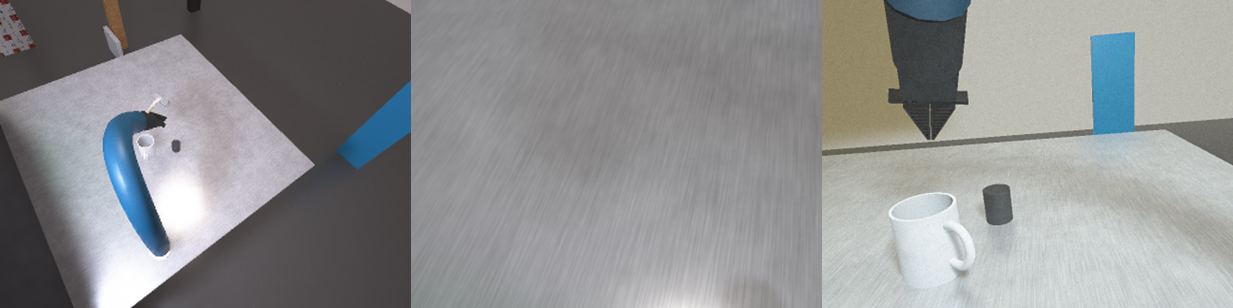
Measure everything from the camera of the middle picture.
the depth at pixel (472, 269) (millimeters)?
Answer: 269 millimeters
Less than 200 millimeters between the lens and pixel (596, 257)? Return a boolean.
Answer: false
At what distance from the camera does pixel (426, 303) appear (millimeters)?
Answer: 259 millimeters
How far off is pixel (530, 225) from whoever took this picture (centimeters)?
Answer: 28.4 centimeters
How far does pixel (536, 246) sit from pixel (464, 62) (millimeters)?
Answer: 260 millimeters
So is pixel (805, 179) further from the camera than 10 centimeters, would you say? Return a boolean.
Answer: true
